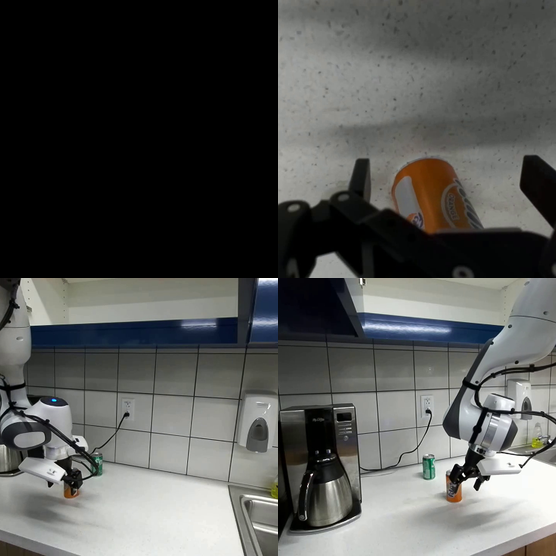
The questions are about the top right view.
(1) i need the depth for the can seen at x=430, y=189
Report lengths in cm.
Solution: 20.4 cm
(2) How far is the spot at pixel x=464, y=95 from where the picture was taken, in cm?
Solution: 20.3 cm
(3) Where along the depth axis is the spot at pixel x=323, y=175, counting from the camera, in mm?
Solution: 219 mm
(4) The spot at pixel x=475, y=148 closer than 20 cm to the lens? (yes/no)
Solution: No
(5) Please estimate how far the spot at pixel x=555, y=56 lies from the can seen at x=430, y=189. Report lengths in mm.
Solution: 125 mm
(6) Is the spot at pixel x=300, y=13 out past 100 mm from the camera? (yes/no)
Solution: Yes
